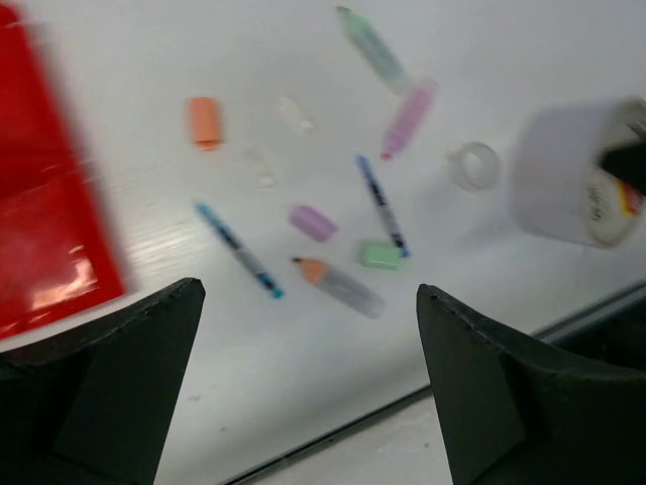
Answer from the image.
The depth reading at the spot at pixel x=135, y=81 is 35 cm.
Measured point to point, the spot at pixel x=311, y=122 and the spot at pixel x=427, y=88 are 14 cm apart.
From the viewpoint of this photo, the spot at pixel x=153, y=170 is 35 cm away.
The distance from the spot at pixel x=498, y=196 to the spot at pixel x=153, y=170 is 36 cm.
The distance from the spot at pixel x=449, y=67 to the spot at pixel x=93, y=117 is 36 cm.
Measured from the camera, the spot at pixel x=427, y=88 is 42 cm away.
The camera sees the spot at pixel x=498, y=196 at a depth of 45 cm.
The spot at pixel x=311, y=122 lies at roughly 39 cm from the camera.
